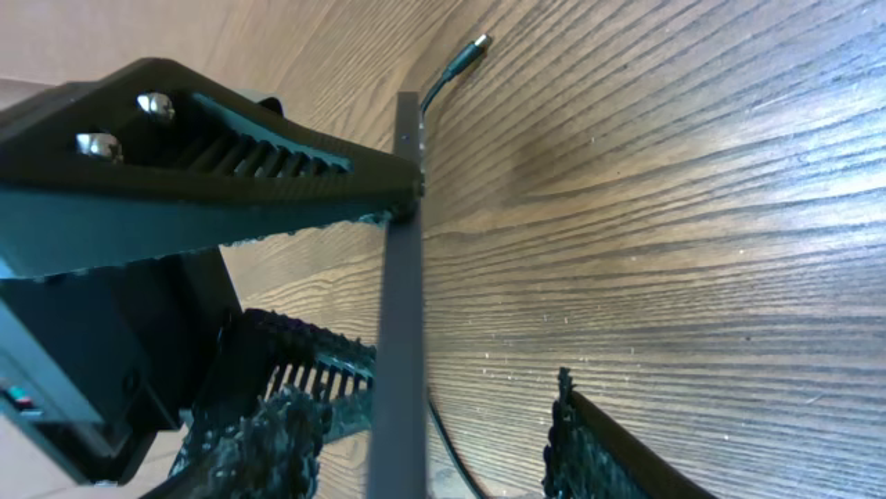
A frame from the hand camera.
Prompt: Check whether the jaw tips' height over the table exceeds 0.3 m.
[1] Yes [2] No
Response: 2

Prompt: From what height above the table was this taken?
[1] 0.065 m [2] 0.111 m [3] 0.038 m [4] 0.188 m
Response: 4

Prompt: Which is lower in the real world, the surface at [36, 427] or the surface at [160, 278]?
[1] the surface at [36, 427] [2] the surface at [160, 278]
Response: 2

